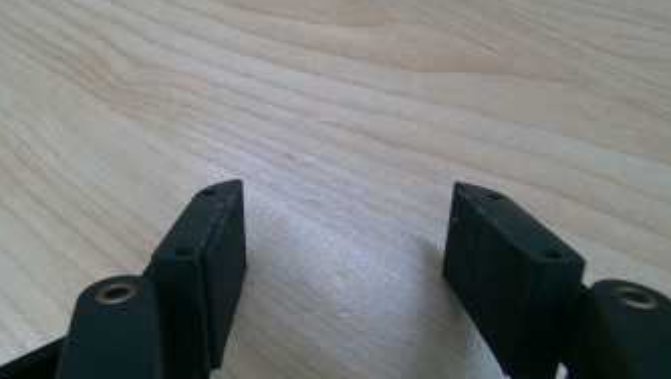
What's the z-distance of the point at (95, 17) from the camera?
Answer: Maybe 15.1 centimetres.
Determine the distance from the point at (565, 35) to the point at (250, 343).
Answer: Approximately 14.6 centimetres.
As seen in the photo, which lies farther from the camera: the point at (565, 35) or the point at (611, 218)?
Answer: It's the point at (565, 35).
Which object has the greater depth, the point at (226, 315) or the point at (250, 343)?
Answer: The farther one is the point at (250, 343).
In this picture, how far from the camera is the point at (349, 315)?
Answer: Estimated at 10.3 centimetres.
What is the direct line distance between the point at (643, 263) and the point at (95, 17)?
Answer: About 18.5 centimetres.
